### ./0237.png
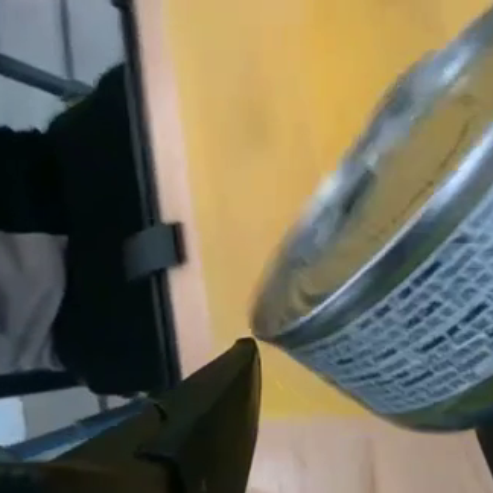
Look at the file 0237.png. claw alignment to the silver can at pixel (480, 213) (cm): 1 right / 4 up
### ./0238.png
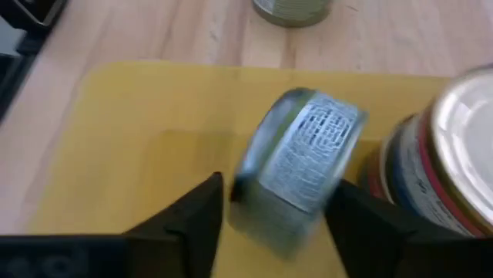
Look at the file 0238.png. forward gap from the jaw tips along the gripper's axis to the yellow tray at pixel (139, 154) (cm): 7
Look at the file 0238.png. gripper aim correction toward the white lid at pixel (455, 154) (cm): 7 right / 2 up
